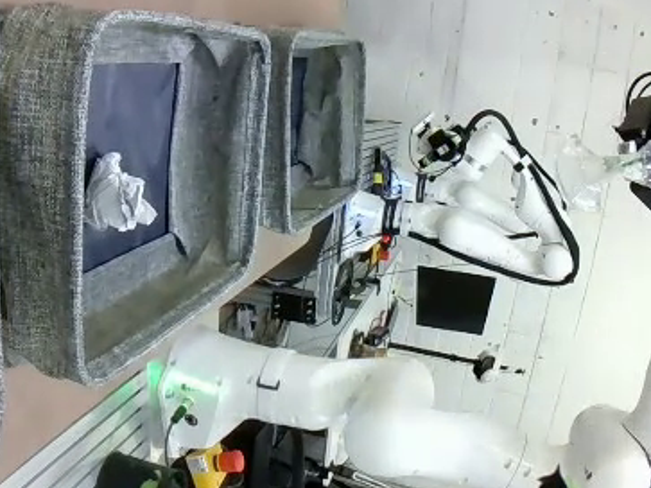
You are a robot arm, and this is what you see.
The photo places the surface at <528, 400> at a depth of 366.2 cm.
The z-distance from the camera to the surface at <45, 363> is 35.3 cm.
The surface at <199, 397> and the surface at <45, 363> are 58.7 cm apart.
